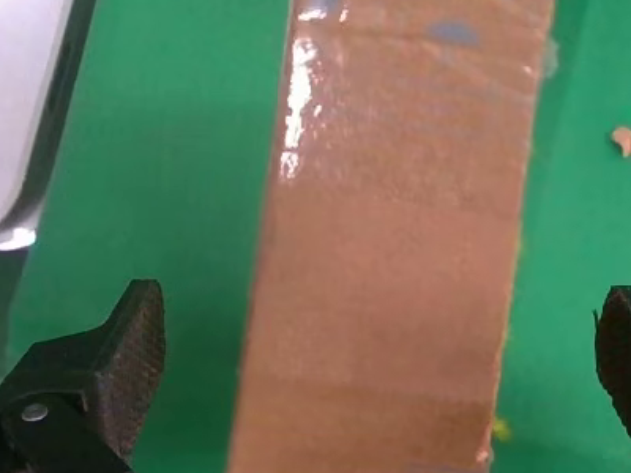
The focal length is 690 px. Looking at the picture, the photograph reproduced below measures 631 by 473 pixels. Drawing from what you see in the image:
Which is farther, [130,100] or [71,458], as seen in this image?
[130,100]

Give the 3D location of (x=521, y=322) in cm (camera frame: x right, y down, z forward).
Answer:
(11.6, 4.9, 38.3)

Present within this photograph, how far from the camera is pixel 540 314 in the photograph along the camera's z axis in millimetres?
382

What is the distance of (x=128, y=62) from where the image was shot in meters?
0.424

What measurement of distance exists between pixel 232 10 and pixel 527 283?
236mm

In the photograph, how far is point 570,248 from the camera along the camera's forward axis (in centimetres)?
38.2

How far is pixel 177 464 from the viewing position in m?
0.403

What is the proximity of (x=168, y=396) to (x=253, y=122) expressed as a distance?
0.170 meters

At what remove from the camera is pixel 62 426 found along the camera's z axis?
0.097 meters

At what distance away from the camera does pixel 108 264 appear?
415 mm

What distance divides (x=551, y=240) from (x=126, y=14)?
11.24 inches

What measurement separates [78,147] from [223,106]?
92 mm

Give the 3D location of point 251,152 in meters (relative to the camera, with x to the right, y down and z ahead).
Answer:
(-0.037, -0.049, 0.410)

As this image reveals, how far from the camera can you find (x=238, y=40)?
0.416 metres

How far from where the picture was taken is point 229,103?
414mm

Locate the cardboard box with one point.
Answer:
[403, 227]
